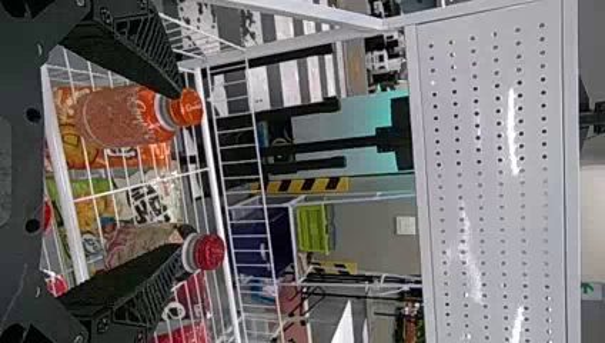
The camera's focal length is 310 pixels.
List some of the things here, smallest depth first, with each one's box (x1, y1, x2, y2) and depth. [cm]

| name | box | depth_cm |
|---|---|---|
| bottle with red cap | [74, 86, 203, 149] | 29.9 |
| white perforated metal panel | [407, 0, 578, 343] | 39.7 |
| red snack package | [176, 273, 210, 319] | 59.7 |
| green plastic crate | [297, 204, 331, 254] | 196.6 |

